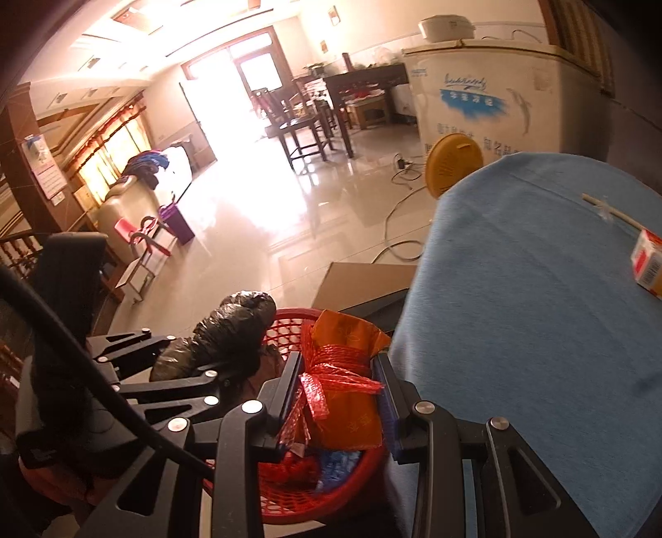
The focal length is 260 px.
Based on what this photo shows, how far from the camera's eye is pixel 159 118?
3146 millimetres

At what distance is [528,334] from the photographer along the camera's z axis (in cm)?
14.3

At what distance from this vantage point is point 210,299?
1.298 metres

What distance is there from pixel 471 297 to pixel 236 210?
2.165 meters

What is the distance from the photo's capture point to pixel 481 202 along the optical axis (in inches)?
9.75

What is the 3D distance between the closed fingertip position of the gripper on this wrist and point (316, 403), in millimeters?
42

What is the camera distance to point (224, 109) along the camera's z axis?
3.403m

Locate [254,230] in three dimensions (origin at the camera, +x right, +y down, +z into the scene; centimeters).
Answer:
(-55.1, -42.2, 163.9)

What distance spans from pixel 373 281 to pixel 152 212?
2835mm

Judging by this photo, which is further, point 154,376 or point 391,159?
point 391,159

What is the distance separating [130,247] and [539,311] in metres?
2.610

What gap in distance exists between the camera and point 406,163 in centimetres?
161.9

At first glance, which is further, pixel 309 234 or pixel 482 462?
pixel 309 234

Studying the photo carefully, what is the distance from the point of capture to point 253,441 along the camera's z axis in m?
0.064

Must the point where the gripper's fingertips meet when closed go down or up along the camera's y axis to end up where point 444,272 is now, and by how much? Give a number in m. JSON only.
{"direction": "up", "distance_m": 0.053}

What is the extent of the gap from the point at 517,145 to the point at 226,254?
1.743 m

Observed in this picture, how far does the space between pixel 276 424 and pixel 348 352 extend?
53 millimetres

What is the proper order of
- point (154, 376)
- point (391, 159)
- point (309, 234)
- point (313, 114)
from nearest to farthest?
point (154, 376) < point (309, 234) < point (391, 159) < point (313, 114)

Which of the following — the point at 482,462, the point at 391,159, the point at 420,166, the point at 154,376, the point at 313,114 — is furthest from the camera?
the point at 313,114

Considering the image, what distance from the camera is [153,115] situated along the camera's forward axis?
305.3 cm

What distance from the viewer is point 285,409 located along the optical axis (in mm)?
80

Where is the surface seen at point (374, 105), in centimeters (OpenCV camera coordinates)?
(49.9, -237.6, 256.3)

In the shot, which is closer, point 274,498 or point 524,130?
point 274,498

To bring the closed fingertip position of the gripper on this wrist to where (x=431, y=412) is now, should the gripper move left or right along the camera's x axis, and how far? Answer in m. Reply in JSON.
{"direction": "right", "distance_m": 0.030}

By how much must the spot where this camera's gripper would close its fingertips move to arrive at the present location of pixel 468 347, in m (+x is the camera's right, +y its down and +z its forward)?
(0.092, 0.001, 0.027)

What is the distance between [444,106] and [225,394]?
1.553m

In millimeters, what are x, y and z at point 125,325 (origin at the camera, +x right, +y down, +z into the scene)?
(-1584, 252, 1424)
